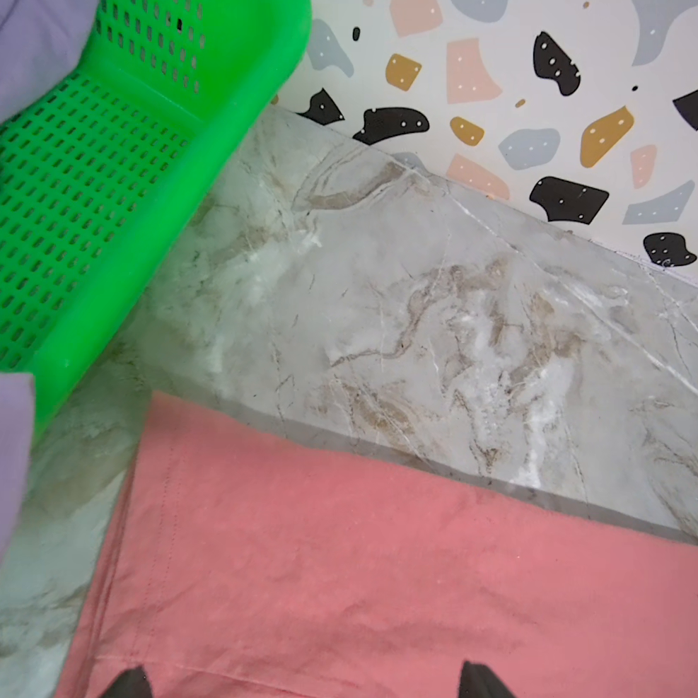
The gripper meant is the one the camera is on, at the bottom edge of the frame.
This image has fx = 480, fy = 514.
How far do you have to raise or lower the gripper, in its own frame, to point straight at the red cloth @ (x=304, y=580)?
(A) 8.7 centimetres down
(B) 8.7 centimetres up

(A)

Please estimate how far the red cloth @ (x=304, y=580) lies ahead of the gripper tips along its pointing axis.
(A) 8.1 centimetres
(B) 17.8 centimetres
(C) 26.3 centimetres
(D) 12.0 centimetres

(D)

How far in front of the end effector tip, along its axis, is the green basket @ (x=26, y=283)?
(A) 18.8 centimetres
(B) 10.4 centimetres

(A)

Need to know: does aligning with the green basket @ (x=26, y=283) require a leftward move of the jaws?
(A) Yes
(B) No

(A)

